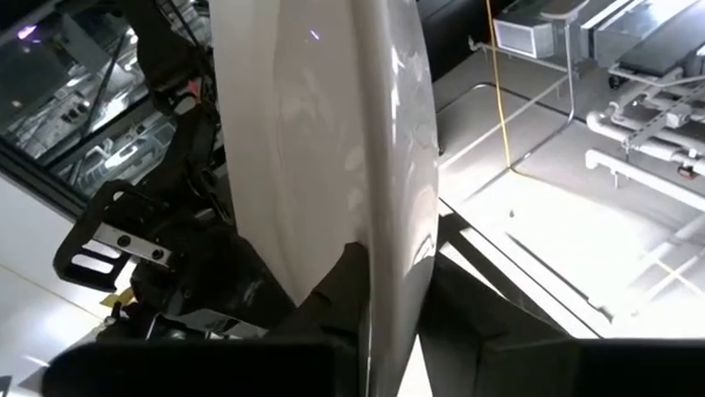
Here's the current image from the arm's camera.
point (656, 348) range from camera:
0.03 meters.
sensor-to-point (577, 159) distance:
1.98 meters.
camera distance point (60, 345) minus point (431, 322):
2.04 meters.
